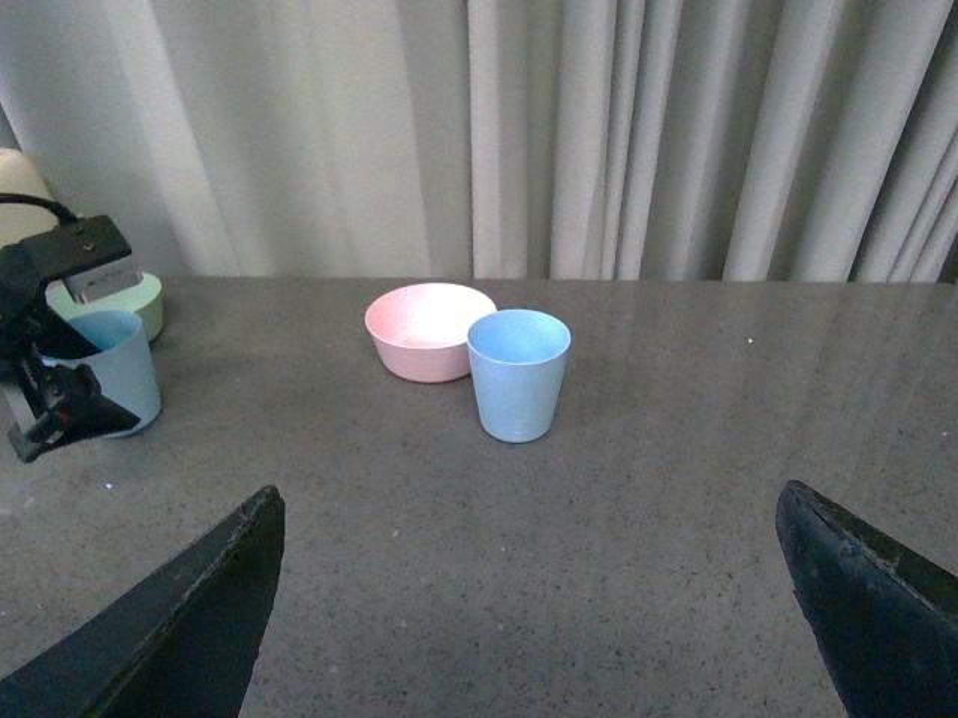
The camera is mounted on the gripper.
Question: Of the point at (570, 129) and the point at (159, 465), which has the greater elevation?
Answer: The point at (570, 129)

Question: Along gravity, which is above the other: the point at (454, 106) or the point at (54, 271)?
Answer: The point at (454, 106)

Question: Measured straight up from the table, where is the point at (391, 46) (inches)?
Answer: 9.7 in

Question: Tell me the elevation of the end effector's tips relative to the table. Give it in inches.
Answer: 9.3 in

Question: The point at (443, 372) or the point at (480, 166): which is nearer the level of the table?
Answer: The point at (443, 372)

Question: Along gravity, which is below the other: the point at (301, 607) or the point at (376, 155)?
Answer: The point at (301, 607)

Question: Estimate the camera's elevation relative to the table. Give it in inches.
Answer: 12.2 in

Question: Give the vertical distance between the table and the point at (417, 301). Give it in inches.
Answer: 1.2 in

